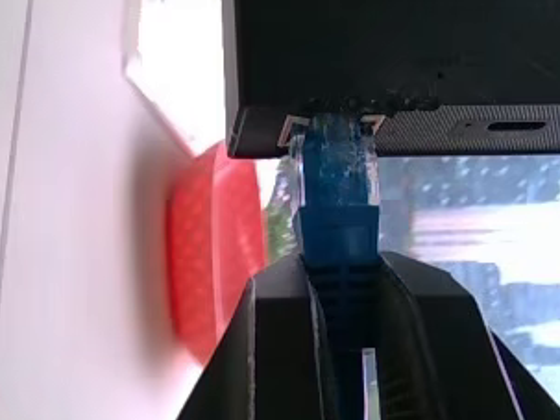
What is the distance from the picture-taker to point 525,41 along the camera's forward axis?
0.347ft

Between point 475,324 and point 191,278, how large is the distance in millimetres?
362

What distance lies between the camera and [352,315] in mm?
92

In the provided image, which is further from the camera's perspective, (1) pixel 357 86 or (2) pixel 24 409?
(2) pixel 24 409

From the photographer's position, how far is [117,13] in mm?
397

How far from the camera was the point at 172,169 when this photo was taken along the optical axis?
18.61 inches

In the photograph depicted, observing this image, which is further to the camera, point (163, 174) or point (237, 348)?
point (163, 174)

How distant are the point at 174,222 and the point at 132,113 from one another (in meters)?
0.073

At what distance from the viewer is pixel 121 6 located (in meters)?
0.403

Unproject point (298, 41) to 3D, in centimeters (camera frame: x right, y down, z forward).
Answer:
(0.2, -2.3, 10.2)

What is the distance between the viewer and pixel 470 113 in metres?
0.105

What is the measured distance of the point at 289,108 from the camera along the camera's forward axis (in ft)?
0.328

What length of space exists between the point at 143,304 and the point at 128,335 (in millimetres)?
26

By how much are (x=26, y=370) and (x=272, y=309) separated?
0.717 feet

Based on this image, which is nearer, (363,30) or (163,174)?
(363,30)

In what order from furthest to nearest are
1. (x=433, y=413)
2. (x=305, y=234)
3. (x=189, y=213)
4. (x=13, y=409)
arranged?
(x=189, y=213) → (x=13, y=409) → (x=305, y=234) → (x=433, y=413)

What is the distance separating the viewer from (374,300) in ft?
0.302

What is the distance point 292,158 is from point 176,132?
0.372 m

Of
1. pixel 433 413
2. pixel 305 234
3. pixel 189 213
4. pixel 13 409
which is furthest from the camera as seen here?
pixel 189 213

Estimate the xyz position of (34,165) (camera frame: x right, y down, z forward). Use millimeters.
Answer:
(-101, -18, 293)

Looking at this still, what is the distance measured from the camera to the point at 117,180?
389 mm

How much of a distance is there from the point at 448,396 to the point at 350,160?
0.041 metres

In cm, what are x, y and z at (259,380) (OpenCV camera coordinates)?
(-0.2, 1.6, 7.0)
